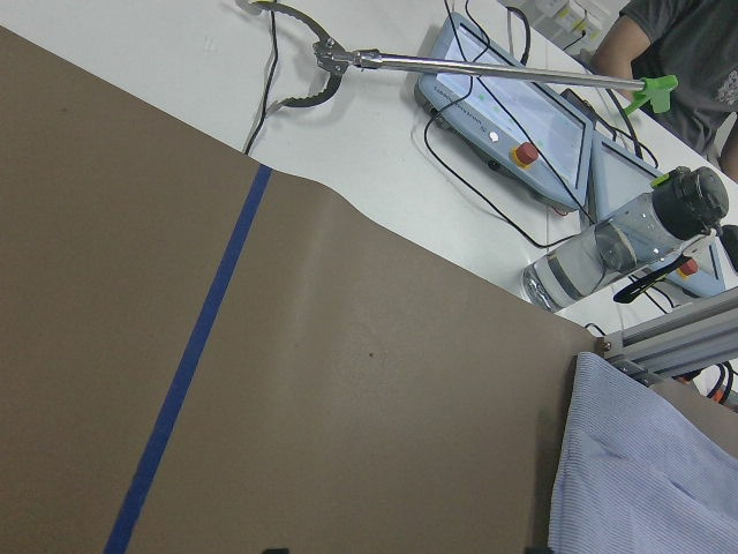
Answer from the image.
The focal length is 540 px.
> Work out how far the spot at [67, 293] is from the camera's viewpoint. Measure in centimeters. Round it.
Depth: 31 centimeters.
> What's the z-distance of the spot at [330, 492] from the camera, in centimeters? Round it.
Maybe 34 centimeters.
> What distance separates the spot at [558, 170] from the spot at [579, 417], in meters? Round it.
0.43 meters
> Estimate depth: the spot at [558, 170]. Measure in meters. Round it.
About 0.78 meters from the camera.
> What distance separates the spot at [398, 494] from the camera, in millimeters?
Looks like 362 millimeters.
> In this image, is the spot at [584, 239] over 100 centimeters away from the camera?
No.
